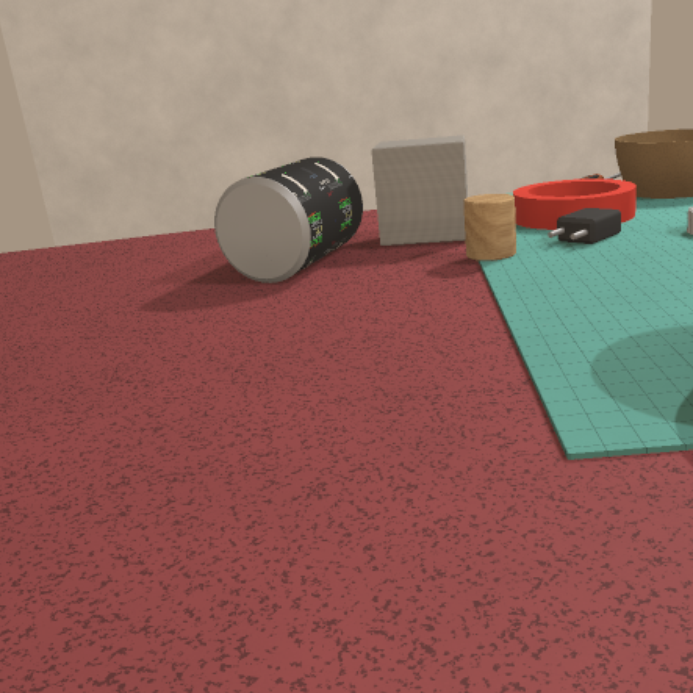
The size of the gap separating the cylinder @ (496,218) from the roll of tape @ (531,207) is 7.0 centimeters.
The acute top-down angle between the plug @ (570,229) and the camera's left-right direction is 43°.
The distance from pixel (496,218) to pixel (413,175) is 9.7 centimeters.
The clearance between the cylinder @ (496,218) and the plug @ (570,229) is 2.5 centimeters.
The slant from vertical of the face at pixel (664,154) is 7°.
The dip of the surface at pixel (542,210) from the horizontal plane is 90°.
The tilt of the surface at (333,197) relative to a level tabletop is 70°.
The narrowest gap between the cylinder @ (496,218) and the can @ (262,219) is 9.1 centimeters.
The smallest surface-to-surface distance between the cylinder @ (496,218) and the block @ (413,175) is 3.8 centimeters.
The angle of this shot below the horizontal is 19°.
